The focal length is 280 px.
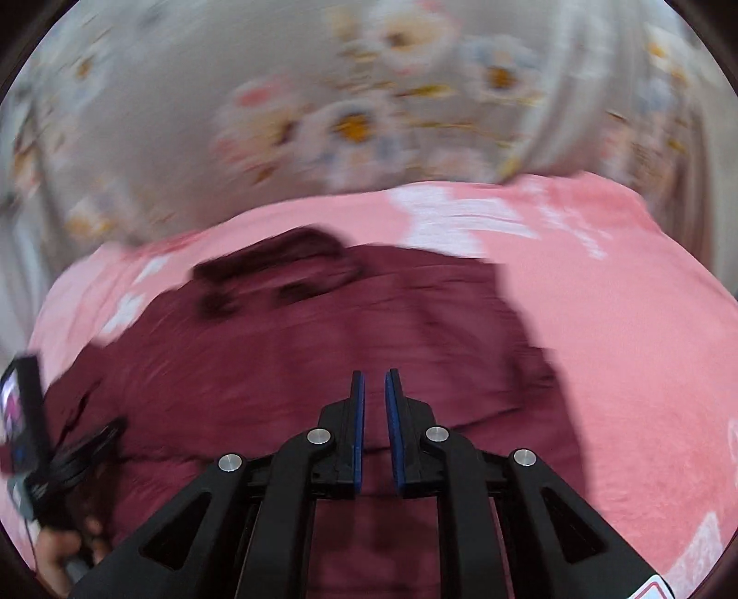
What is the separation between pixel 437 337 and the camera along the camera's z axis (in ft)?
0.705

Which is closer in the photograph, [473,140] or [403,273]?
[403,273]

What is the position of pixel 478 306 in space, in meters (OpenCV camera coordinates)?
(0.089, -0.003, 0.225)

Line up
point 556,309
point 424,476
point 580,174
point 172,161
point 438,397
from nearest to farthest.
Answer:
point 424,476 < point 438,397 < point 556,309 < point 172,161 < point 580,174

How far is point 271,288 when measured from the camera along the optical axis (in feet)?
1.059

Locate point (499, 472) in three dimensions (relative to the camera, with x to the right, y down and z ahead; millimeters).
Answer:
(35, 45, 63)

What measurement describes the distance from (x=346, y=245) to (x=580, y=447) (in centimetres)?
30.6

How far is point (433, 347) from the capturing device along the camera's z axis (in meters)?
0.211

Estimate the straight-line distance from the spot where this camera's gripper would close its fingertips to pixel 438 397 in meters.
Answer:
0.072

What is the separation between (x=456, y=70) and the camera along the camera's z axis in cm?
36.2

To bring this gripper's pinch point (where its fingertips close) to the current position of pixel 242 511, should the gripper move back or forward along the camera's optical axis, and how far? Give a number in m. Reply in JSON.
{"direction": "back", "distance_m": 0.076}

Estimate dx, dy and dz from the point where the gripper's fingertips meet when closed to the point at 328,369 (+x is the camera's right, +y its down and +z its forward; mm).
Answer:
(-35, 12, 95)

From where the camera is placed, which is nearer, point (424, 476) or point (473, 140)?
point (424, 476)

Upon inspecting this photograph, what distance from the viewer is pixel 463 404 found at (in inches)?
6.91

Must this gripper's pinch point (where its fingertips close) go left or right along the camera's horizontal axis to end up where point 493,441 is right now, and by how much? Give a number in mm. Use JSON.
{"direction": "right", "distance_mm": 74}

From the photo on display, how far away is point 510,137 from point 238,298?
577mm

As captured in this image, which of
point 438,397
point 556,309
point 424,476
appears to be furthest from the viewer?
point 556,309

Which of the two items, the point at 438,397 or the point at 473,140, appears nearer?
the point at 438,397

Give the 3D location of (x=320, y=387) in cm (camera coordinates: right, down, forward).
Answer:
(-3.8, 5.9, 21.0)

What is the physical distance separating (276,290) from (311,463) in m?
0.274

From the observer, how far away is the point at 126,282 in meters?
0.464

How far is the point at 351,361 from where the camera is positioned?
22.6 centimetres

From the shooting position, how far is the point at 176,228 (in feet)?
1.763

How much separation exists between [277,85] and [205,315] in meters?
0.390

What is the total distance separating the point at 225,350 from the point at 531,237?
0.423m

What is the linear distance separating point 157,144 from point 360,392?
1.990 ft

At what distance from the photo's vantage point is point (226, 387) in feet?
0.734
